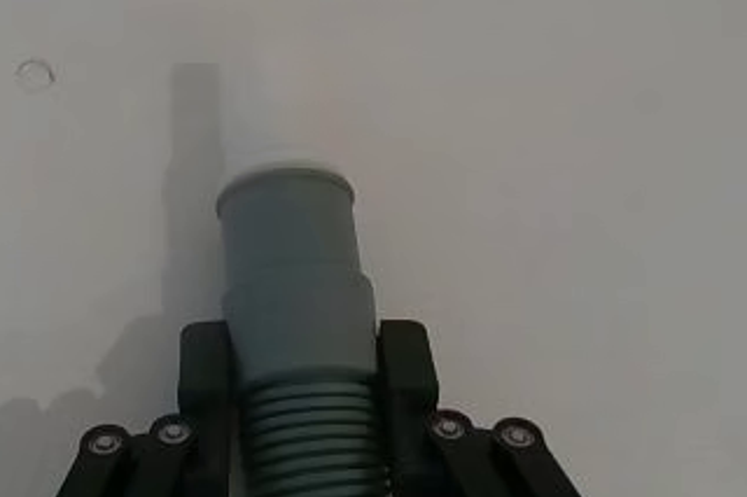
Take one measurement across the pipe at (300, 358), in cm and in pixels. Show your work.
Real span ~ 2.4 cm
Edge pixels: (239, 364), (374, 351)
Span in pixels = sqrt((374 - 239)**2 + (364 - 351)**2) = 136 px
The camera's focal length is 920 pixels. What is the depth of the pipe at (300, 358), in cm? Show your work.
Depth = focal length * real span / span in pixels = 920 * 2.4 / 136 = 16.2 cm
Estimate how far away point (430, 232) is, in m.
0.198
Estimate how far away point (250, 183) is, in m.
0.175
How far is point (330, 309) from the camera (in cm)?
16.2
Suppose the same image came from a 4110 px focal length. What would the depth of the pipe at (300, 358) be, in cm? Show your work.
Depth = focal length * real span / span in pixels = 4110 * 2.4 / 136 = 72.5 cm
